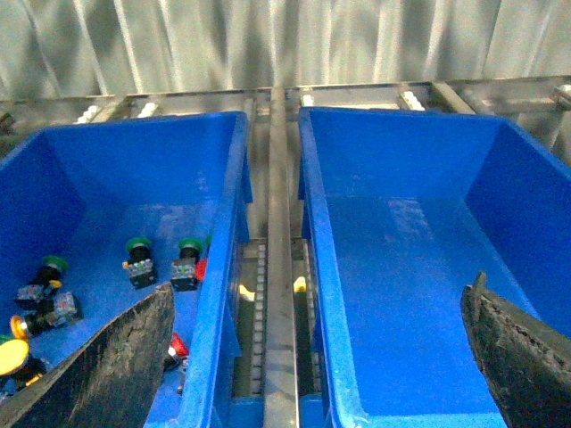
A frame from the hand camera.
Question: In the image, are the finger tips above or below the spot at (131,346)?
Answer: Above.

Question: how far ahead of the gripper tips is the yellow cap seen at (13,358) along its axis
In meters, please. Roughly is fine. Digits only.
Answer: 0.16

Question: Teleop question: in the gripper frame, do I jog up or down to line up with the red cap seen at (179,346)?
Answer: down

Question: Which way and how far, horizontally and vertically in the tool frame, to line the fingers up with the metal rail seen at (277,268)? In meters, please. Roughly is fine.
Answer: 0.02 to the left / 0.25 down

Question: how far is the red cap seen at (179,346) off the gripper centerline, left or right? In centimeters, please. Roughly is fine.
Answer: 14 to the left

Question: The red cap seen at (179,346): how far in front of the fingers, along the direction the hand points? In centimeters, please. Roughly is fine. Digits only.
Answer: 22

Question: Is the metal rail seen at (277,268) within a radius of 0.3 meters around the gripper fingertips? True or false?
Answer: False.

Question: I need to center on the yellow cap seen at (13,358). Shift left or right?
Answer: left

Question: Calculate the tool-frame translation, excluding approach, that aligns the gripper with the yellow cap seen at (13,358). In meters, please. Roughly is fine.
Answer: 0.28 to the left / 0.22 down

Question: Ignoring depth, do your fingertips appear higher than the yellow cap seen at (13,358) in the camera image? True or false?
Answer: True.

